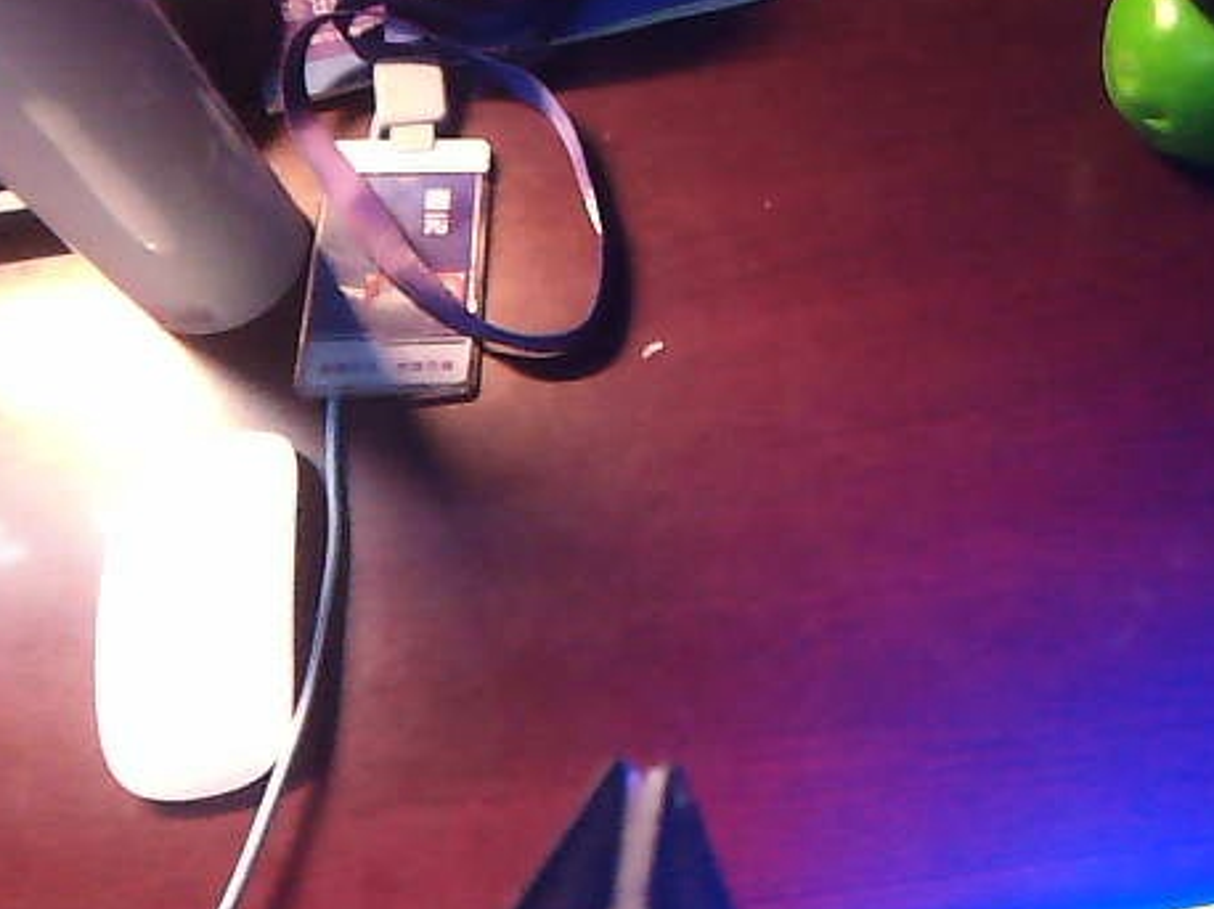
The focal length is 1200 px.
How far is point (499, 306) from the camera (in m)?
0.430
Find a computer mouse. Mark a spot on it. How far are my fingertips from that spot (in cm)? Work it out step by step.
Where the fingertips would meet: at (641, 785), depth ≈ 9.5 cm
Computer mouse: at (197, 549), depth ≈ 37.8 cm
Forward = object depth - fingertip depth = 37.8 - 9.5 = 28.3 cm
Right of the fingertips ≈ -16.6 cm
Down from the fingertips ≈ 3.9 cm
Straight-line distance = √(forward² + right² + down²) = √(28.3² + (-16.6)² + 3.9²) = 33.0 cm
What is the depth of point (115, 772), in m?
0.361
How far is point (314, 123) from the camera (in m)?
0.459
